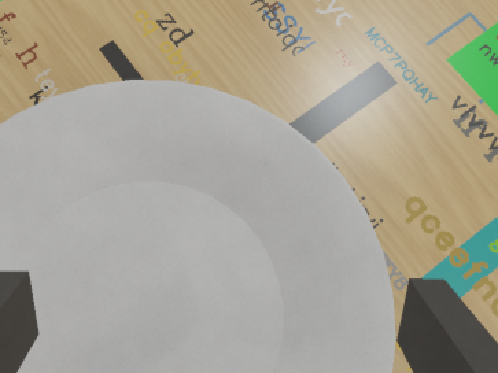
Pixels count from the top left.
side offset from the fingertips to the plate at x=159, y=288 ... Left 3cm
the spot at x=203, y=67 from fingertips, gripper axes ... Left 1cm / up 5cm / forward 16cm
forward gap from the jaw tips along the gripper's pointing direction to the plate ... 9cm
